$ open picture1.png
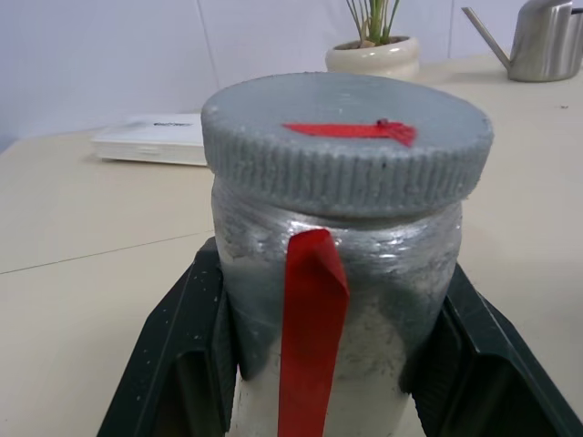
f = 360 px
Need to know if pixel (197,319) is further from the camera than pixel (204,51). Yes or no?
No

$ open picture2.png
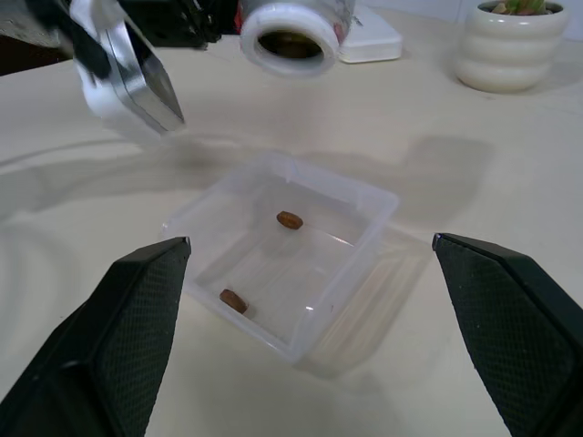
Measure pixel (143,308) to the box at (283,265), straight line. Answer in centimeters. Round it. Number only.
18

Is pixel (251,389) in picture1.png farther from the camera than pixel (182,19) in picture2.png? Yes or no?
No

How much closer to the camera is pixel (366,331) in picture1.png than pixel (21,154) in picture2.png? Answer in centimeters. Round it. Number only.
32

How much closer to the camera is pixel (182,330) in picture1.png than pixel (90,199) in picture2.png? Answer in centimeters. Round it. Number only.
25

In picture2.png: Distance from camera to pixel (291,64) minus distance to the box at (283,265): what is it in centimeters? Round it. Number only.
-8

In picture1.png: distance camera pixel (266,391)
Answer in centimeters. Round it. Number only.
7

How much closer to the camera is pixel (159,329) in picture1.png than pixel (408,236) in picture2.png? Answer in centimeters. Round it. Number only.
20

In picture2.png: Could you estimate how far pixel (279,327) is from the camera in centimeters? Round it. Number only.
21

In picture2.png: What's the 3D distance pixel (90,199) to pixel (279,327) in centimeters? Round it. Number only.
21

